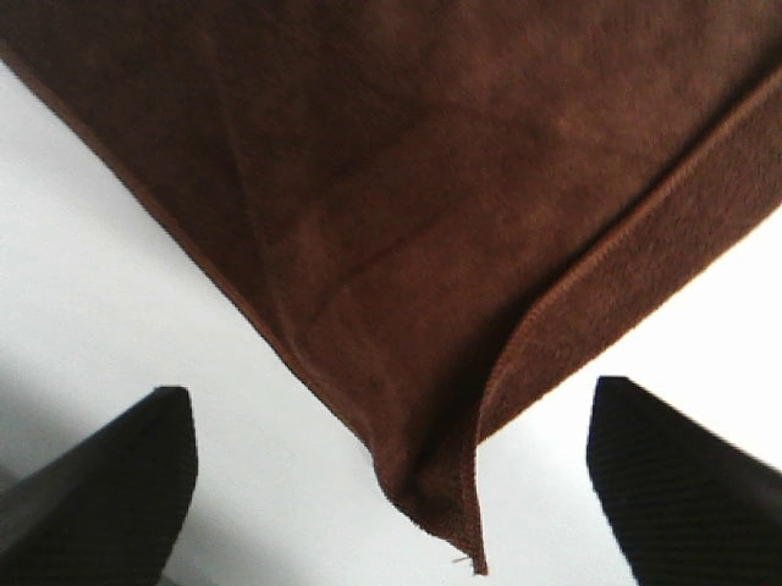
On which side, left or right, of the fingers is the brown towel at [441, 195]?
right
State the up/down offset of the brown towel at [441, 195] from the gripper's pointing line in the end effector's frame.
up: 0.021m
